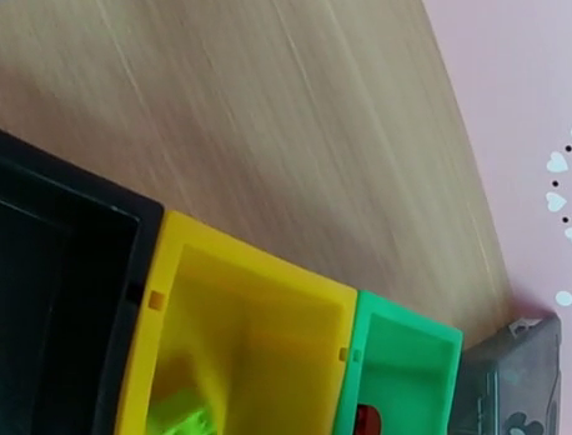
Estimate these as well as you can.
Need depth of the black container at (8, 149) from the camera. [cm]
15.4

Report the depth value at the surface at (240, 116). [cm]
32.6

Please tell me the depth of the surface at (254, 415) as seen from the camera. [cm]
28.2

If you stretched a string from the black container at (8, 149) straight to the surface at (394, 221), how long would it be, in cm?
33.4

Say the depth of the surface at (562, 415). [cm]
64.4

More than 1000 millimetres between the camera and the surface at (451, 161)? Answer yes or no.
no

